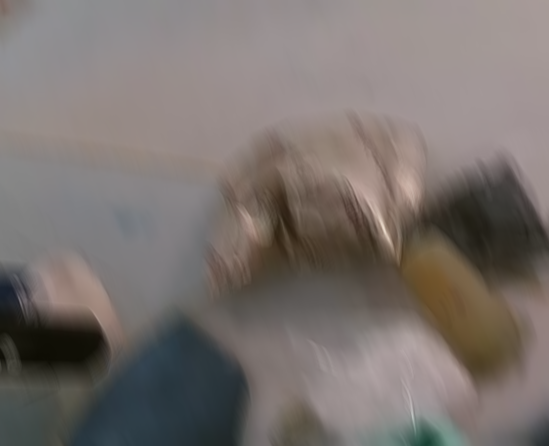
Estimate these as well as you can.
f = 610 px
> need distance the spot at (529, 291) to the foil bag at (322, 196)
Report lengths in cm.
9.0 cm
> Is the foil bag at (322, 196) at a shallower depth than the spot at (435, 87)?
Yes
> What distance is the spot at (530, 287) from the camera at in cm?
22.8 cm
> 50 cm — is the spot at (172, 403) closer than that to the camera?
Yes
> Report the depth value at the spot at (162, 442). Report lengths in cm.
21.9 cm
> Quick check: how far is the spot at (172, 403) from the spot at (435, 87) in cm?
22.7 cm
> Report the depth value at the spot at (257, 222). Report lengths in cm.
24.2 cm
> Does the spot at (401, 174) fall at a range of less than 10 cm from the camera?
No
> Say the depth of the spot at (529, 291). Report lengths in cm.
22.6 cm
